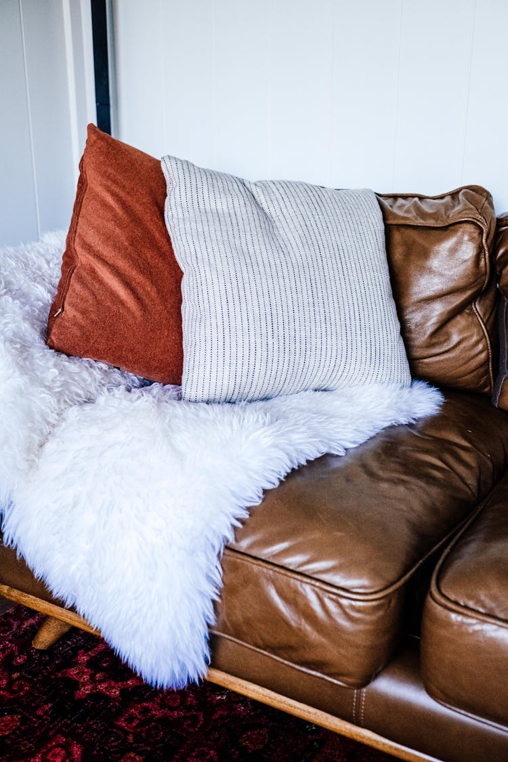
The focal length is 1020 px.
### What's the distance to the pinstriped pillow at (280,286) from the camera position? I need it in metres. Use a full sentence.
Looking through the camera, the pinstriped pillow at (280,286) is about 2.00 m away.

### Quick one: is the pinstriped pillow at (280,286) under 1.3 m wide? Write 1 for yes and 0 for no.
1

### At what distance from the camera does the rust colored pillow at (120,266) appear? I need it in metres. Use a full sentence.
Measured from the camera, the rust colored pillow at (120,266) is 2.04 m away.

